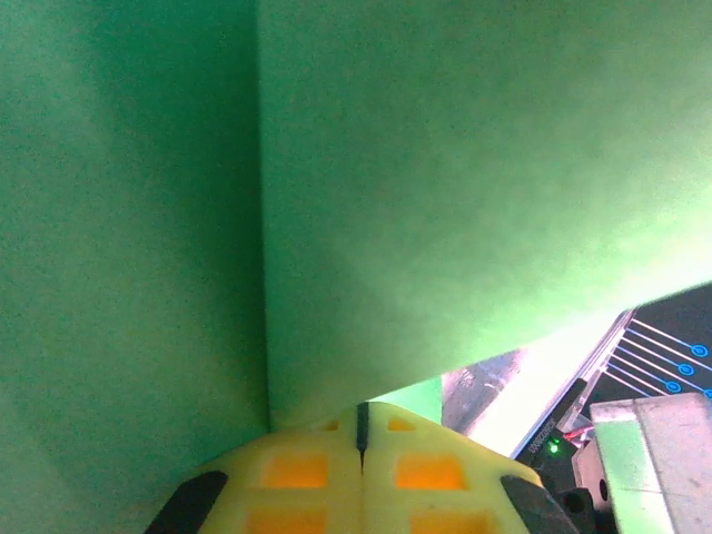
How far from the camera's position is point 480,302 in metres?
0.07

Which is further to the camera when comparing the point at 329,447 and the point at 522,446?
the point at 522,446

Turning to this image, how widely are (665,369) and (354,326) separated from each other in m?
0.71

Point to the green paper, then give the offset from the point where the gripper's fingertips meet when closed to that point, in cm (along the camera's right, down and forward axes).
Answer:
(445, 200), offset (1.2, -4.4, -2.9)

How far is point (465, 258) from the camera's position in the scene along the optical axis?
69 mm

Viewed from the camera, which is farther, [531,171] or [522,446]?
[522,446]

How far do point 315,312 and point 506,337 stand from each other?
0.108 ft

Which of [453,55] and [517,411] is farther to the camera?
[517,411]

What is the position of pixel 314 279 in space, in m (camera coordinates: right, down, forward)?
(-0.007, 0.002, 0.068)

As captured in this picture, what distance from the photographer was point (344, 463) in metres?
0.07

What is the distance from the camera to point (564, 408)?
0.43m

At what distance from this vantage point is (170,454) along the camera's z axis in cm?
6.2

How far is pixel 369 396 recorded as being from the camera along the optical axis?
8.0cm

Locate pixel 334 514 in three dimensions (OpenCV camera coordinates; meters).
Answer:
(-0.003, 0.031, 0.054)

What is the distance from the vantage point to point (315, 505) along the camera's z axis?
2.24 inches

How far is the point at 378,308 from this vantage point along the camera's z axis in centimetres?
7.2

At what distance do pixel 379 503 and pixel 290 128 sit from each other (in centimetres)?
5.1

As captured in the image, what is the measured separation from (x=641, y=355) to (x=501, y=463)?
0.69 metres
